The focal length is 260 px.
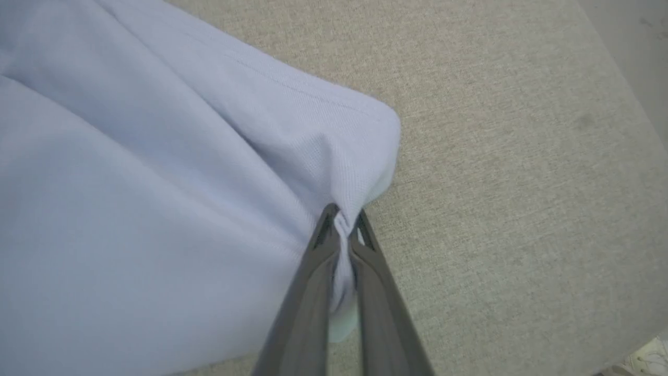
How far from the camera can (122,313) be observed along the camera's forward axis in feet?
0.39

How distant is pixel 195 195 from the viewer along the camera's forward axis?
128 mm

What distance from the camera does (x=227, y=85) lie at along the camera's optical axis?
135 millimetres

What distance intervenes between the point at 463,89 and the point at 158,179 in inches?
6.93

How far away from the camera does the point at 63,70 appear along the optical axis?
13.0 centimetres

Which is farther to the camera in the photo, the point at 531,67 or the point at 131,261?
the point at 531,67

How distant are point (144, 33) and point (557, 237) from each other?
257 millimetres

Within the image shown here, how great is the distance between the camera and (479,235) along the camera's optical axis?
5.33 inches

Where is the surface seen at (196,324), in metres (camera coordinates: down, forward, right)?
(0.065, 0.119, -0.065)

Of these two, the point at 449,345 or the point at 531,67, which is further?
the point at 531,67

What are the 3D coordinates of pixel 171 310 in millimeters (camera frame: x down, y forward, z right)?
(59, 120, -77)

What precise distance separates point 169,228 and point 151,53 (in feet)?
0.31

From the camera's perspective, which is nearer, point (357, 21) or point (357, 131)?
point (357, 131)

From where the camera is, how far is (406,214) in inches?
5.21

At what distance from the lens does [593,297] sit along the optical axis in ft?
0.43

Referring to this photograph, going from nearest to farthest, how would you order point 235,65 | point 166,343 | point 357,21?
1. point 166,343
2. point 235,65
3. point 357,21

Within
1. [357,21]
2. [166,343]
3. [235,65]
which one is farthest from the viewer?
[357,21]

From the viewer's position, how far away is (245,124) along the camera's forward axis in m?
0.13

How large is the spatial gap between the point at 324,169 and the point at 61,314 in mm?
146

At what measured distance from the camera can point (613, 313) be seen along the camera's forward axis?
5.19 inches

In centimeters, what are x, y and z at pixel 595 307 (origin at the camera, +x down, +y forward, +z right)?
(6.5, 13.2, 14.2)

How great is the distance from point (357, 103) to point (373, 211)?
0.186 feet
